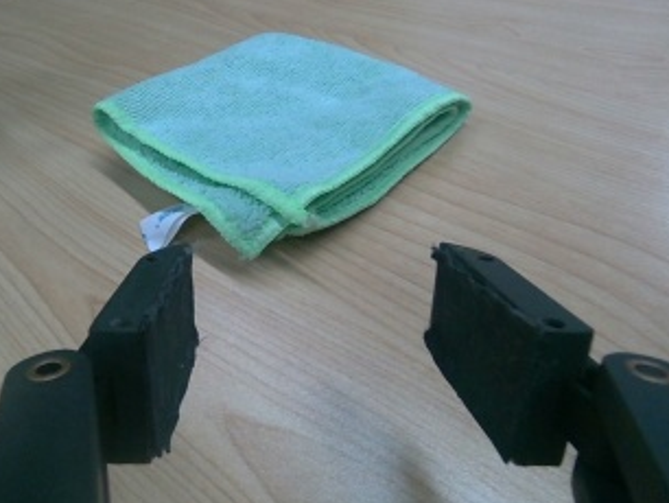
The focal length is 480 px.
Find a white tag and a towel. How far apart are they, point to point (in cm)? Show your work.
White tag: at (162, 224), depth ≈ 19.2 cm
Towel: at (278, 132), depth ≈ 20.5 cm
Difference across the image ≈ 6.2 cm
Depth difference = 20.5 − 19.2 = 1.3 cm
Straight-line distance = √(difference across the image² + depth difference²) = √(6.2² + 1.3²) = 6.3 cm
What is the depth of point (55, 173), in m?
0.238
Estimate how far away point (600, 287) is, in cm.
15.5
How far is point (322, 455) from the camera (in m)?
0.128
